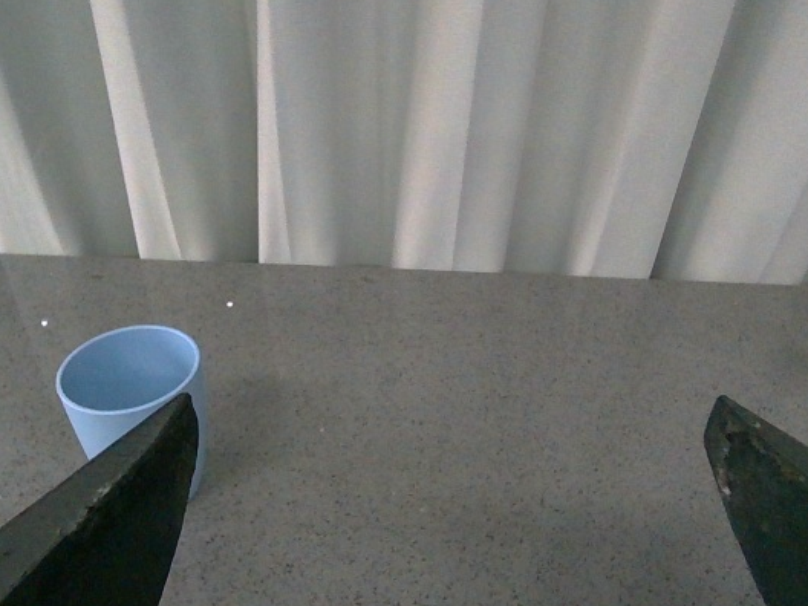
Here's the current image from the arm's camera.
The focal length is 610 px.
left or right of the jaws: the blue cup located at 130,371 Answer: left
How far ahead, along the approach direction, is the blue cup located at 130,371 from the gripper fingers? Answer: 0.233 metres
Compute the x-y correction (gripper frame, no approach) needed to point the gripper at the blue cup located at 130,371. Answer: left by 0.173 metres, down by 0.170 metres
